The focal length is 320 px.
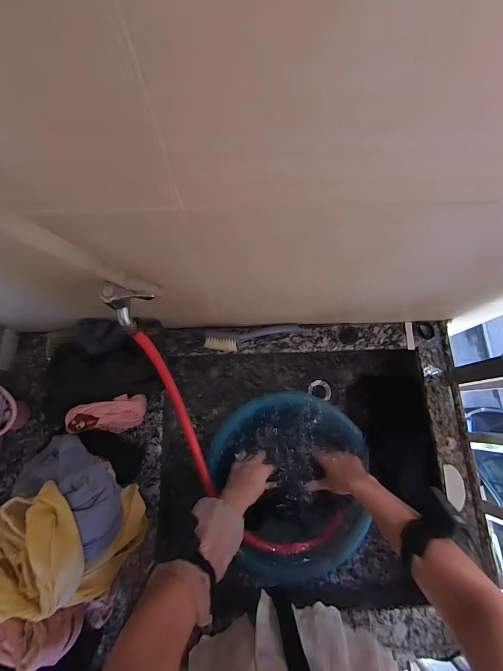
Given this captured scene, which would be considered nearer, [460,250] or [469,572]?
[469,572]

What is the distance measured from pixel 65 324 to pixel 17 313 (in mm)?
88

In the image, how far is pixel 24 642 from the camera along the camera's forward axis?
434mm

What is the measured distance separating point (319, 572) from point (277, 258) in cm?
68.4

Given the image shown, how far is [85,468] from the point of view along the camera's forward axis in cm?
47.1

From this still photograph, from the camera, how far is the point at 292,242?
0.67 metres

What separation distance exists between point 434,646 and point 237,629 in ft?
1.13

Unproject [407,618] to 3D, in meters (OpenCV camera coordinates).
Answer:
(0.274, 0.496, 0.559)

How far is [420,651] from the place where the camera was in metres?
0.54

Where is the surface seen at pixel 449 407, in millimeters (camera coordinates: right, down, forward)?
(406, 147, 653)

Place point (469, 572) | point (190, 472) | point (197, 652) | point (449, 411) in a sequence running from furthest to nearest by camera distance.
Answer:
point (190, 472) → point (449, 411) → point (197, 652) → point (469, 572)

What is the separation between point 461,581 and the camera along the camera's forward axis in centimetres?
36.7

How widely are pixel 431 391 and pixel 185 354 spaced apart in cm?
52.3

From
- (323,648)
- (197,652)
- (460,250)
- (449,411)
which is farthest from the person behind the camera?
(449,411)

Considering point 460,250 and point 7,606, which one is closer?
point 7,606

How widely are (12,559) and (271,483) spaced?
43.6 cm

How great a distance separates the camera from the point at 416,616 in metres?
0.56

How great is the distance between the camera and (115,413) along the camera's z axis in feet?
1.86

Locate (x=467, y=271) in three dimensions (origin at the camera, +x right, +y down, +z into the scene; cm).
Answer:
(40.4, -12.0, 59.4)

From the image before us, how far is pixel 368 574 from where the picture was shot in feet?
2.32

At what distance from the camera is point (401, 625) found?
1.824 ft

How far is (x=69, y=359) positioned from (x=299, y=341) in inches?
17.78

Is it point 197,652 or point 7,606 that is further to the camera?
point 197,652
